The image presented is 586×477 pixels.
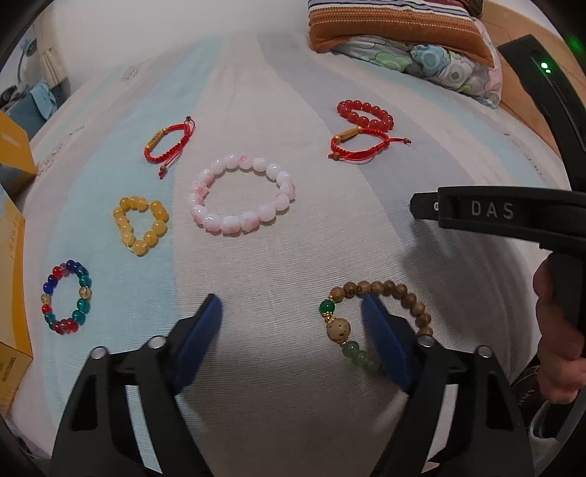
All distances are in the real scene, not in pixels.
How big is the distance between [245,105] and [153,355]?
0.289 meters

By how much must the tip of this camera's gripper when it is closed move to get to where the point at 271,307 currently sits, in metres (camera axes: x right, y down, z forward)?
(-0.010, 0.000, -0.016)

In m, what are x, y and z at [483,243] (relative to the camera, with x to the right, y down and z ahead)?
(0.164, 0.002, 0.140)

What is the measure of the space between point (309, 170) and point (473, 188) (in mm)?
124

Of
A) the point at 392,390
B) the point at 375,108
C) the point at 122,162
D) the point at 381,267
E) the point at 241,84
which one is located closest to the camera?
the point at 392,390

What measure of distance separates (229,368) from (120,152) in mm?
261

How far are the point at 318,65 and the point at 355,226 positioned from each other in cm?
53.5

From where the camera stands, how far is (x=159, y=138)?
198 mm

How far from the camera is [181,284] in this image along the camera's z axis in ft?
0.389

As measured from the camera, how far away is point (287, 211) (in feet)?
0.486

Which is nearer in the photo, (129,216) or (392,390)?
(392,390)

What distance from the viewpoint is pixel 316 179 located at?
0.545ft

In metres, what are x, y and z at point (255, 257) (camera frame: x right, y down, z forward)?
(-0.021, 0.010, 0.130)

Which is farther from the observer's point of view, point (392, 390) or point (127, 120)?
point (127, 120)

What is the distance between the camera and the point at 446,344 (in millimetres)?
101

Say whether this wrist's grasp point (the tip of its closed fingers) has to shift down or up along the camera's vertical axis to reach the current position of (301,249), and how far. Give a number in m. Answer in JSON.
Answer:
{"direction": "up", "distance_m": 0.030}

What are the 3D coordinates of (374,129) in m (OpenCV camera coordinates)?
(0.096, -0.127, 0.222)

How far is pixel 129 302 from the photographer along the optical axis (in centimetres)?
11.0

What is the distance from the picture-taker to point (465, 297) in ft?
0.381

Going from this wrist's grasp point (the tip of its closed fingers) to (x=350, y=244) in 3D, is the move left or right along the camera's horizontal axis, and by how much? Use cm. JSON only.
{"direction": "right", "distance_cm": 3.7}

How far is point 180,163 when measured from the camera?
175mm

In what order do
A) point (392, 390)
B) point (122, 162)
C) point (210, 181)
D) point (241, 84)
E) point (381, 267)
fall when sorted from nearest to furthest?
point (392, 390) → point (381, 267) → point (210, 181) → point (122, 162) → point (241, 84)

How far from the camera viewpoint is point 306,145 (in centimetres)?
19.1

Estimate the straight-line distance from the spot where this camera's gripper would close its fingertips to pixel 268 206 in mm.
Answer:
58

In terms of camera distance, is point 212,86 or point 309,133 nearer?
point 309,133

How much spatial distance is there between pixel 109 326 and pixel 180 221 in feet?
0.289

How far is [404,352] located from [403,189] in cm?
14.0
